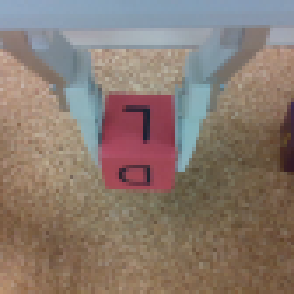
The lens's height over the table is 24 cm.
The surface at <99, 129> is 9 cm above the table.
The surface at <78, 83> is 12 cm above the table.
